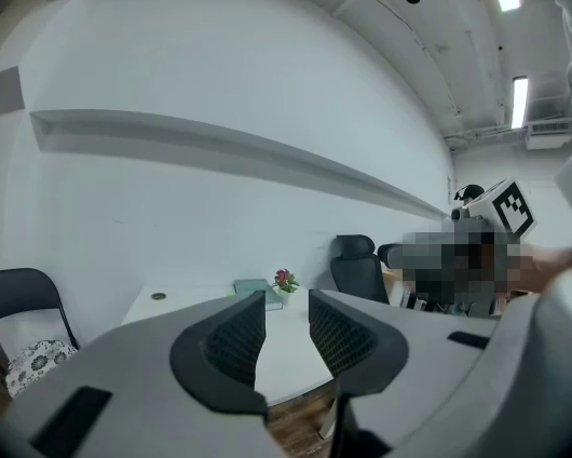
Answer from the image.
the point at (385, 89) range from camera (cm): 114.4
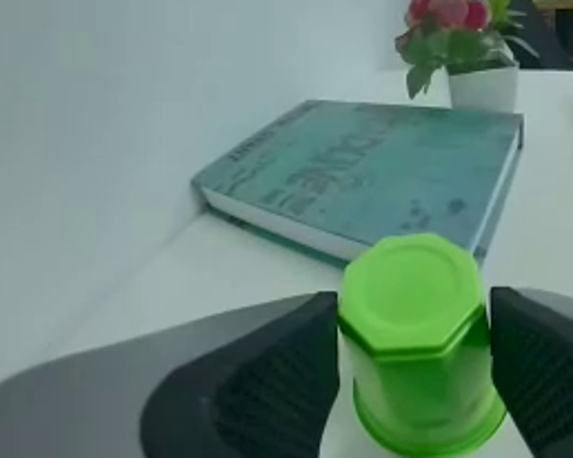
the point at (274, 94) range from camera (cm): 36.2
